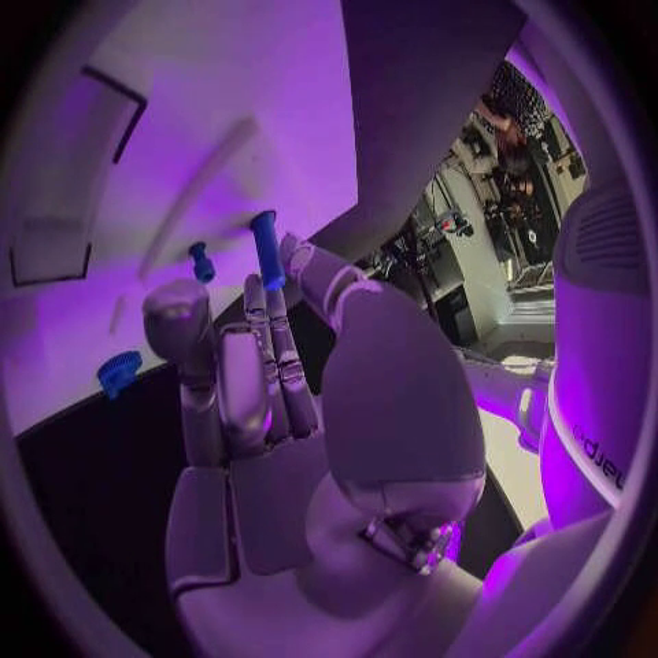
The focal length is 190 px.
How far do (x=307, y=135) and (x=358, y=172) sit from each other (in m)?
0.083

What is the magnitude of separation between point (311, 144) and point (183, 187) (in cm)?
7.7

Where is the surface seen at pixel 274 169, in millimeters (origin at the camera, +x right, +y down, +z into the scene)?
(-30, -77, 95)

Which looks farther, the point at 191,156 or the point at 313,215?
the point at 313,215

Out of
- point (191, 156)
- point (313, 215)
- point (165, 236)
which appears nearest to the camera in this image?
point (191, 156)

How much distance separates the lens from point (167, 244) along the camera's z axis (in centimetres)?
8.3

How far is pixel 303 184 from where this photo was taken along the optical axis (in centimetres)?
12.4

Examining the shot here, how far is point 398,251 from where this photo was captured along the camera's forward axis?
24.83 inches

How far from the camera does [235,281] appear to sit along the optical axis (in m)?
0.201

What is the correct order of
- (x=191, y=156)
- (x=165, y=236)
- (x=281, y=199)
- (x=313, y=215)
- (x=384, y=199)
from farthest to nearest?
(x=384, y=199) > (x=313, y=215) > (x=281, y=199) > (x=165, y=236) > (x=191, y=156)

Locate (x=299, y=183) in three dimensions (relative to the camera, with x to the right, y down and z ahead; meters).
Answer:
(-0.018, -0.086, 0.120)

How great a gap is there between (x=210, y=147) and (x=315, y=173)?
8.3 cm

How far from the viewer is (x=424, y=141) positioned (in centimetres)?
14.3

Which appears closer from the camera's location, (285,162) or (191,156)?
(191,156)

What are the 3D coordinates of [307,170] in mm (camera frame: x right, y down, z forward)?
(-12, -90, 114)

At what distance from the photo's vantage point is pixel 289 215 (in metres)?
0.151

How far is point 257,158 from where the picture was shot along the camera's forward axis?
8.0 centimetres

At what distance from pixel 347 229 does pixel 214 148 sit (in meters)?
0.248

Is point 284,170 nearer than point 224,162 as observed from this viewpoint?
No

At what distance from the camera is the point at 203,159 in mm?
61

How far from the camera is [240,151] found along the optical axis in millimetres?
70

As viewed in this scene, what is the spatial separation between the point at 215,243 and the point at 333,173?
0.339ft

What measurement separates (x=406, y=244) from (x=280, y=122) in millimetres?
640
